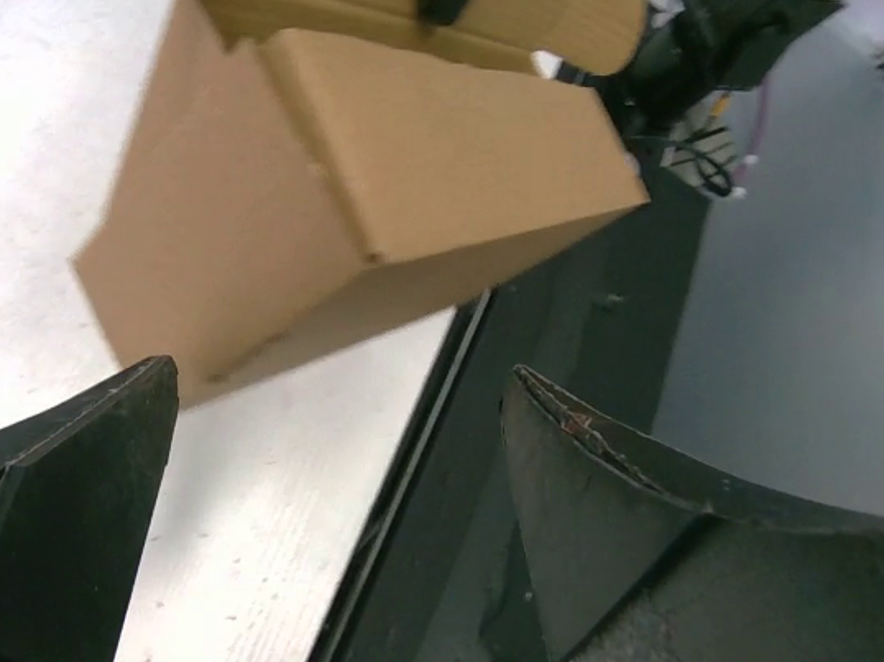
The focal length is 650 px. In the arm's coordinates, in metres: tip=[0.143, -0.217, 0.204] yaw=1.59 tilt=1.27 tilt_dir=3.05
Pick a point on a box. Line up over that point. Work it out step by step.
Box: pixel (322, 188)
Spot straight below the gripper: (219, 466)
Gap right in the image ≈ -0.017 m (measured in the arm's xy plane; from this camera angle, the point appears right of the landing spot)
Gap up in the image ≈ 0.022 m
Image right, in the arm's axes = (cos(yaw), sin(yaw)) = (cos(1.59), sin(1.59)) = (-0.019, 1.000)
Image up, in the arm's axes = (-sin(yaw), cos(yaw)) = (-1.000, -0.019)
Move = gap right · image right + gap up · image up = -0.017 · (-0.019, 1.000) + 0.022 · (-1.000, -0.019) = (-0.022, -0.017) m
Target = tip + move = (0.143, -0.217) + (-0.022, -0.017) = (0.121, -0.234) m
Length of the move = √((-0.022)² + (-0.017)²) = 0.028 m
Lined up before moving (within 0.02 m)? 0.028 ≥ 0.02, so no
